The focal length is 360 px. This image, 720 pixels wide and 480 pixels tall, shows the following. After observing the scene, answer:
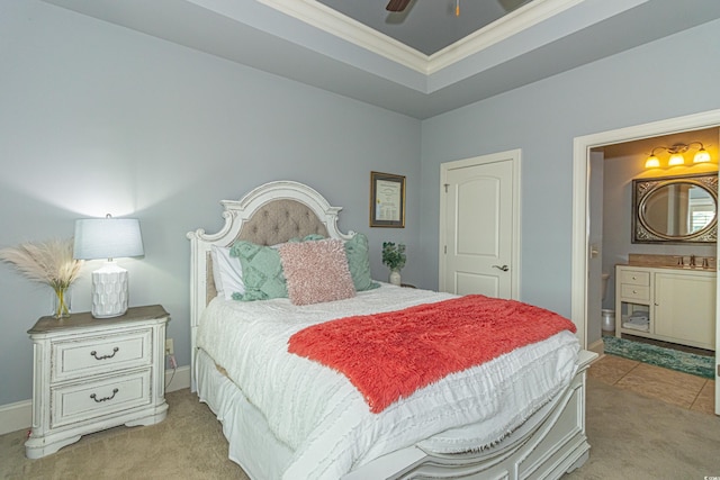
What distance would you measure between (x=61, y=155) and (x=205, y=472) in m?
2.07

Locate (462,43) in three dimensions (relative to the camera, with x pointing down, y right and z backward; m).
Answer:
(-1.67, 0.88, -3.05)

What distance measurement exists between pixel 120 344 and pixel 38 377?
373 millimetres

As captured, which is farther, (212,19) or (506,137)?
(506,137)

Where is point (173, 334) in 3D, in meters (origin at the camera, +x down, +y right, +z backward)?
(0.70, -1.38, -2.66)

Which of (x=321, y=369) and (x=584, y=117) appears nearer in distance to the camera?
(x=321, y=369)

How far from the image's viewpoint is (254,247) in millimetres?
2492

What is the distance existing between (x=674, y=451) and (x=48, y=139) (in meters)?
4.08

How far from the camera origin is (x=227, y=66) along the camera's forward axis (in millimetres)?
2859

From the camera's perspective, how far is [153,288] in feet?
8.41

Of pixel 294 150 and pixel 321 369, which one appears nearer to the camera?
pixel 321 369

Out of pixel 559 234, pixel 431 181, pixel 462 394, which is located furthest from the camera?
pixel 431 181

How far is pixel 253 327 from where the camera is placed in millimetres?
1802

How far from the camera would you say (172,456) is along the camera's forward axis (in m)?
1.87

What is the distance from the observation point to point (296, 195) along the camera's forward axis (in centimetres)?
310

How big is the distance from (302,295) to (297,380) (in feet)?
3.24

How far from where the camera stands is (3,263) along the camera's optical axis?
6.91 ft

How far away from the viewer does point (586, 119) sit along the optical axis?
290cm

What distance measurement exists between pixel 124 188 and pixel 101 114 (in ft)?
1.63

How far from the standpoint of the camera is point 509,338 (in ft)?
5.05

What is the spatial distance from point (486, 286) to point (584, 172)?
4.48 ft

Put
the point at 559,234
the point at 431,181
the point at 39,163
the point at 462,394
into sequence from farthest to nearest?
the point at 431,181, the point at 559,234, the point at 39,163, the point at 462,394

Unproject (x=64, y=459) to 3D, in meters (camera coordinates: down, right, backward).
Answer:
(1.13, -1.52, -1.85)
